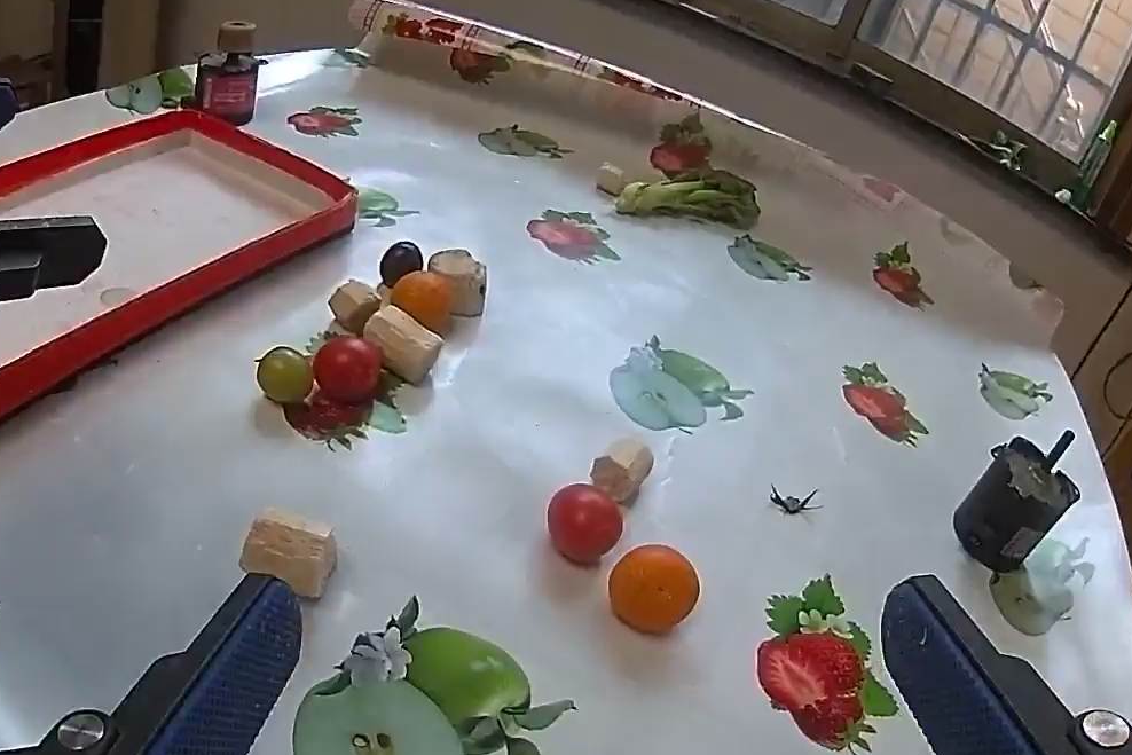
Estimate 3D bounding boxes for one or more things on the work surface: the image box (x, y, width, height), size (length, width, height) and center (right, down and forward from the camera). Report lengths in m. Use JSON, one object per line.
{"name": "orange tangerine", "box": [608, 544, 92, 90], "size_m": [0.034, 0.024, 0.029], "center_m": [0.033, 0.089, 0.276]}
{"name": "red tomato", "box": [547, 483, 76, 81], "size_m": [0.031, 0.021, 0.025], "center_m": [0.005, 0.065, 0.297]}
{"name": "green grape", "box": [256, 346, 58, 60], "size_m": [0.027, 0.016, 0.022], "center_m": [-0.134, 0.003, 0.316]}

